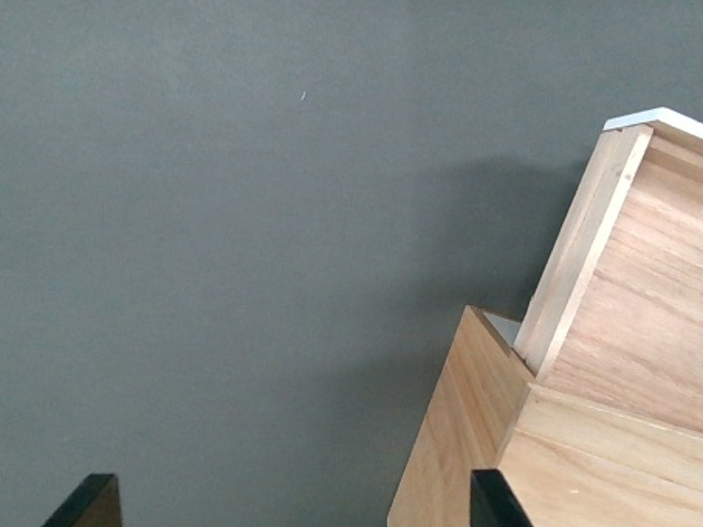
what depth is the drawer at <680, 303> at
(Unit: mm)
485mm
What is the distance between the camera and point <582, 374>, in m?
0.487m
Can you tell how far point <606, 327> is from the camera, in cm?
48.5cm
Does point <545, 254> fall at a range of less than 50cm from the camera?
No
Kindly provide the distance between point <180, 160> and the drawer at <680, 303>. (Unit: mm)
453mm
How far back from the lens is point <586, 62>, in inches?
21.9in
